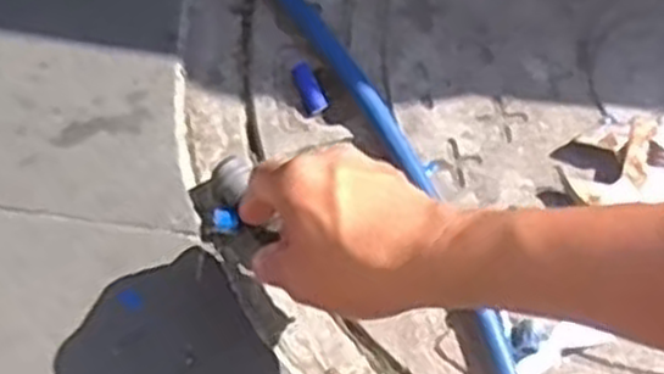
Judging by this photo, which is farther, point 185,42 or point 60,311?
point 185,42

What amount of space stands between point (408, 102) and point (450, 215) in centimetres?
23.8

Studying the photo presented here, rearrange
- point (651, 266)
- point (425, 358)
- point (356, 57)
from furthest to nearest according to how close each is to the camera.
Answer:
point (356, 57), point (425, 358), point (651, 266)

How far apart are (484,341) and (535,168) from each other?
0.131 meters

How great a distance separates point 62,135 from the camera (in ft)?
2.078

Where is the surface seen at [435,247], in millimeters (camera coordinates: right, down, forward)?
(47, 28, 428)

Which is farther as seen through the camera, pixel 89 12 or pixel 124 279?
pixel 89 12

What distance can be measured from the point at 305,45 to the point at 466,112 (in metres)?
0.122

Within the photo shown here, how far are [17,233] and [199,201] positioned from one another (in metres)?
0.116

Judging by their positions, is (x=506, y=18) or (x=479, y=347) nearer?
(x=479, y=347)

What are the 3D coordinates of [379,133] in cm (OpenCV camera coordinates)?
(3.2, -3.6, 64.6)

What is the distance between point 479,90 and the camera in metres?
0.672

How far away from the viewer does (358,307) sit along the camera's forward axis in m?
0.453

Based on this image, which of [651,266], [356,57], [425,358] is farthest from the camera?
[356,57]

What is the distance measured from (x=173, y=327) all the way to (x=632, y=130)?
1.087ft

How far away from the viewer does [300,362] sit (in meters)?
0.582

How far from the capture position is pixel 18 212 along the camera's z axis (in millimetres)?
610

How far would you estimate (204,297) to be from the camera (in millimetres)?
588

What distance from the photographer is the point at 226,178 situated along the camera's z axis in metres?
0.619

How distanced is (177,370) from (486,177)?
24.2 centimetres

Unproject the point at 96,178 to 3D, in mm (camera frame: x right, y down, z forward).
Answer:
(-153, -5, 621)

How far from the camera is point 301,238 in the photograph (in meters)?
0.462

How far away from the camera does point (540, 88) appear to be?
677mm
